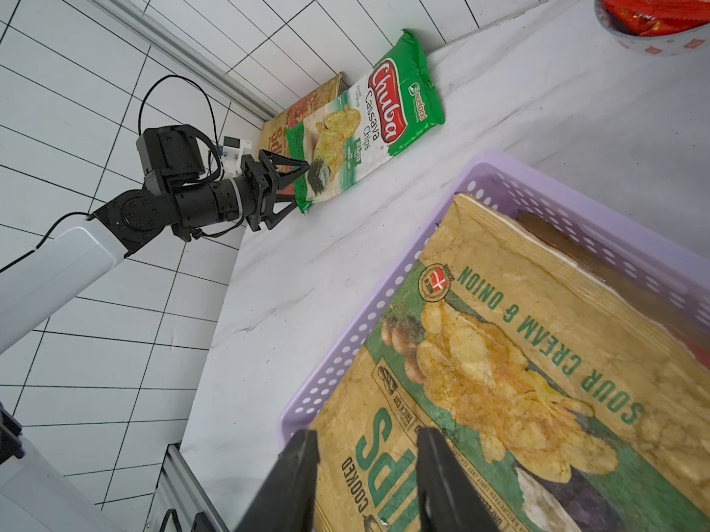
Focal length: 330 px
Depth of the spot at (340, 291) from the viewer?
(a) 47.8 cm (b) 24.9 cm (c) 91.7 cm (d) 176.0 cm
a
Depth of the spot at (662, 361) from the viewer?
(a) 7.8 cm (b) 17.3 cm (c) 25.8 cm (d) 11.6 cm
b
Depth of the basket at (646, 265) from the viewer?
(a) 19.4 cm (b) 13.5 cm
a
Depth of the spot at (283, 479) from the viewer?
(a) 2.0 cm (b) 7.4 cm (c) 3.9 cm (d) 14.2 cm
b
Depth of the spot at (286, 354) from the viewer?
(a) 52.4 cm (b) 100.4 cm
a
Depth of the spot at (459, 259) from the viewer?
(a) 2.5 cm (b) 25.1 cm (c) 11.6 cm (d) 5.3 cm
b
Tell me how far into the scene the spot at (186, 314) sits, measured from the camera.
(a) 105.2 cm (b) 72.8 cm
b
At what distance from the camera does the spot at (660, 37) appear?
(a) 22.4 cm (b) 54.5 cm (c) 34.9 cm (d) 85.0 cm
a
